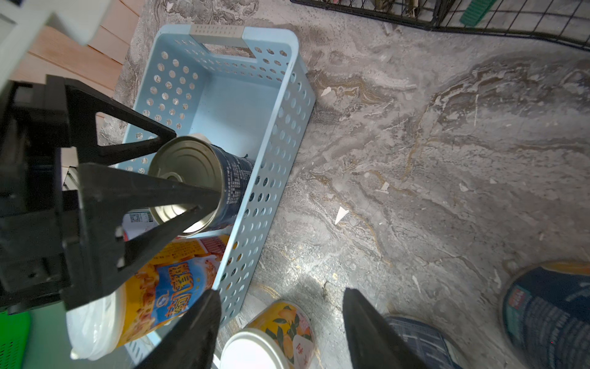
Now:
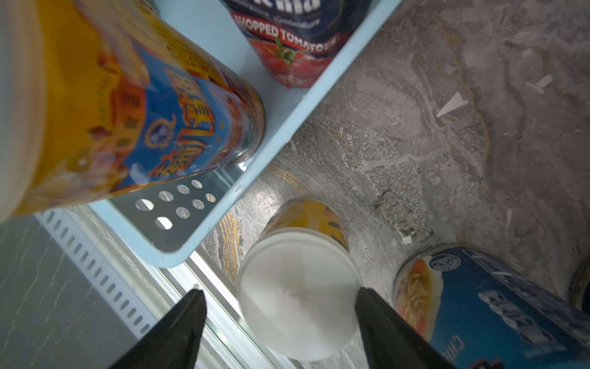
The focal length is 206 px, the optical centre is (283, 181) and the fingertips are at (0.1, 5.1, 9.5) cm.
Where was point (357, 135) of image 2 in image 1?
[295, 248]
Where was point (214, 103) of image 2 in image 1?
[195, 269]
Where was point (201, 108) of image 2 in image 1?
[184, 278]
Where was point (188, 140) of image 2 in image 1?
[178, 296]
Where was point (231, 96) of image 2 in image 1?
[208, 257]
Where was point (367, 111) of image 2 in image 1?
[295, 232]
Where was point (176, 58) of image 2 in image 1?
[176, 257]
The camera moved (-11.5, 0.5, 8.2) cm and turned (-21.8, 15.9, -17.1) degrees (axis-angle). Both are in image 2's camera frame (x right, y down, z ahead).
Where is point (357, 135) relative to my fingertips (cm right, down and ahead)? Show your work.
In image 1: (295, 248)
Lens distortion: small
Corrected for the turn = (295, 248) rotated by (21.8, -15.9, 17.1) degrees = (230, 161)
Disparity in x = 230 − 357 = -127 px
Pixels from centre = 230 − 283 = -53 px
Depth = (focal length × move right − pixels from centre × move ahead) / disparity = (206 × (-11.5) − (-53) × 8.2) / (-127) = (-2369 − (-434.6)) / (-127) = -1934.4 / (-127) = 15.2 cm
Right of the camera ≈ 5.5 cm
Down from the camera ≈ -3.2 cm
Offset = (right, down, depth) − fingertips = (5.5, -3.2, 15.2) − (0.1, 5.1, 9.5) = (5.4, -8.3, 5.7) cm
Would the fingertips close on that exact spot? no
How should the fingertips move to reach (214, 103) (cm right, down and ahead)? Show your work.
In image 1: (195, 269)
Lens distortion: small
Corrected for the turn = (195, 269) rotated by (21.8, -15.9, 17.1) degrees = (111, 153)
Disparity in x = 111 − 214 = -103 px
Pixels from centre = 111 − 283 = -172 px
Depth = (focal length × move right − pixels from centre × move ahead) / disparity = (206 × (-11.5) − (-172) × 8.2) / (-103) = (-2369 − (-1410.4)) / (-103) = -958.6 / (-103) = 9.3 cm
Right of the camera ≈ -3.1 cm
Down from the camera ≈ -3.3 cm
Offset = (right, down, depth) − fingertips = (-3.1, -3.3, 9.3) − (0.1, 5.1, 9.5) = (-3.2, -8.4, -0.2) cm
Would the fingertips close on that exact spot? no
